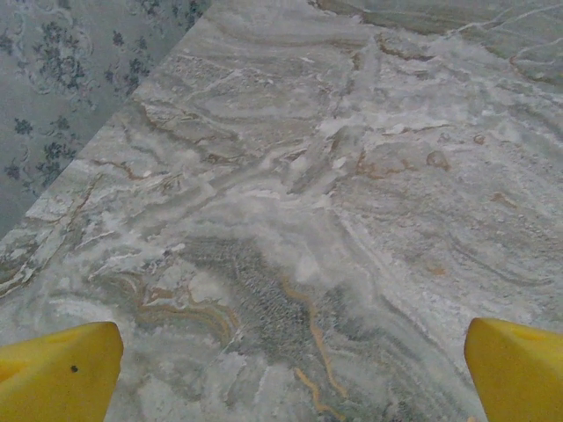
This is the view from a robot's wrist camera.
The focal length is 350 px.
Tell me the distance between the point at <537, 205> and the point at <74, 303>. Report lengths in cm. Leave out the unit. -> 25.8
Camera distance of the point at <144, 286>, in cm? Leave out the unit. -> 18.3
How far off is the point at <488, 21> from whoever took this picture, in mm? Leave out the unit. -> 293
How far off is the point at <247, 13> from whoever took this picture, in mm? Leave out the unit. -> 329
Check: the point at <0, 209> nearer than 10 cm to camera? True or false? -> False
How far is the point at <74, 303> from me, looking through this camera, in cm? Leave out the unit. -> 18.1
